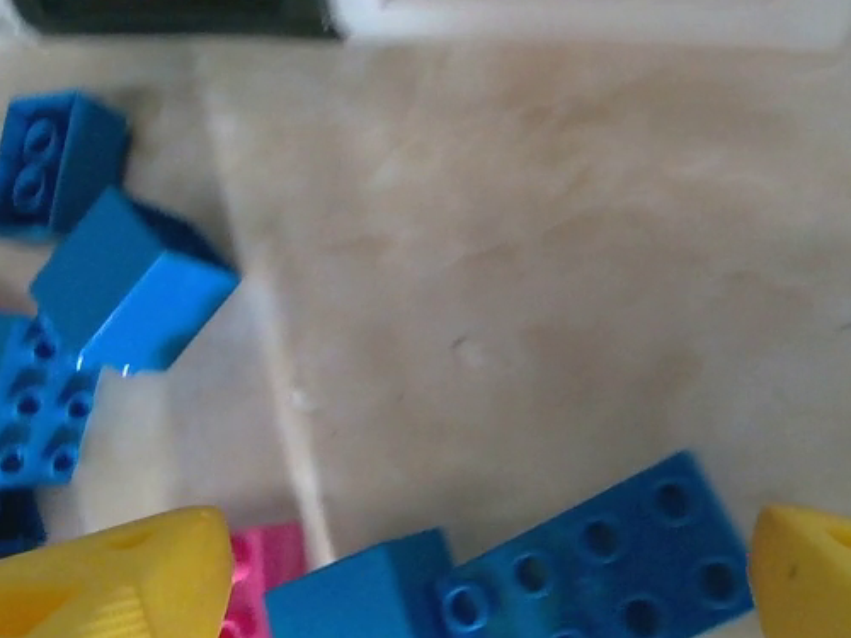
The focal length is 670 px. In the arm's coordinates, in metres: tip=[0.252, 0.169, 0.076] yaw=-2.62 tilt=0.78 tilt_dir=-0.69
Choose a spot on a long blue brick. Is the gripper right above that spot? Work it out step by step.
Long blue brick: pixel (606, 570)
Where the gripper would land: (568, 517)
Error right in the picture ≈ 0.007 m
Error up in the picture ≈ -0.010 m
Picture right, in the arm's axes = (cos(yaw), sin(yaw)) = (cos(-2.62), sin(-2.62)) = (-0.867, -0.498)
Picture up, in the arm's axes = (-sin(yaw), cos(yaw)) = (0.498, -0.867)
Move = error right · picture right + error up · picture up = 0.007 · (-0.867, -0.498) + (-0.010) · (0.498, -0.867) = (-0.011, 0.005) m
New position = tip + move = (0.252, 0.169) + (-0.011, 0.005) = (0.241, 0.174) m
Distance to move = √((-0.011)² + 0.005²) = 0.012 m
Lined up (within 0.02 m)? 0.012 < 0.02, so yes
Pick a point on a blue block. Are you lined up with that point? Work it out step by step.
Blue block: pixel (359, 613)
Where the gripper would land: (568, 517)
Error right in the picture ≈ -0.041 m
Error up in the picture ≈ -0.019 m
Picture right, in the arm's axes = (cos(yaw), sin(yaw)) = (cos(-2.62), sin(-2.62)) = (-0.867, -0.498)
Picture up, in the arm's axes = (-sin(yaw), cos(yaw)) = (0.498, -0.867)
Move = error right · picture right + error up · picture up = -0.041 · (-0.867, -0.498) + (-0.019) · (0.498, -0.867) = (0.026, 0.037) m
New position = tip + move = (0.252, 0.169) + (0.026, 0.037) = (0.278, 0.206) m
Distance to move = √(0.026² + 0.037²) = 0.045 m
Lined up (within 0.02 m)? 0.045 ≥ 0.02, so no
